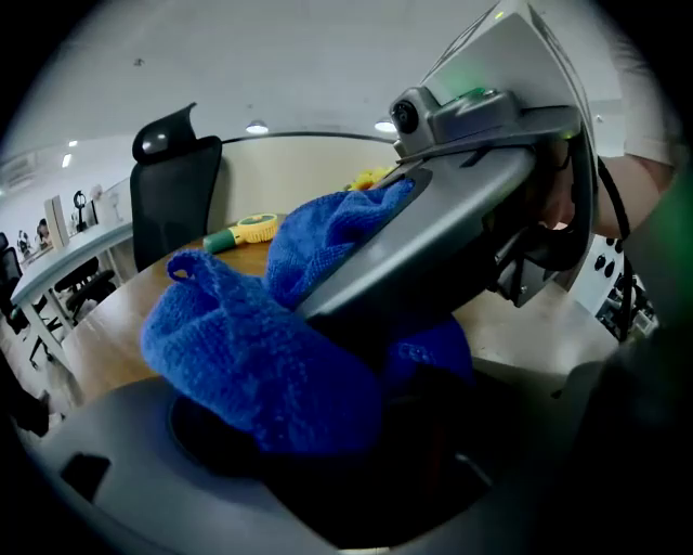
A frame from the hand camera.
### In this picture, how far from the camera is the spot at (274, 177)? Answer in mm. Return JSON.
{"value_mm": 471}

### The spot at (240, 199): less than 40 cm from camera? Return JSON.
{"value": false}

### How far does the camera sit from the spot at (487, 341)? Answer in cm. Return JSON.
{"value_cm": 13.3}

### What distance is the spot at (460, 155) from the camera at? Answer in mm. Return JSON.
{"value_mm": 56}

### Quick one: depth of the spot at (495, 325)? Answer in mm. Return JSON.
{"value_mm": 154}

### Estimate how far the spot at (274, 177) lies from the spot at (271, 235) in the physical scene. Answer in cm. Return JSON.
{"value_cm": 32.9}

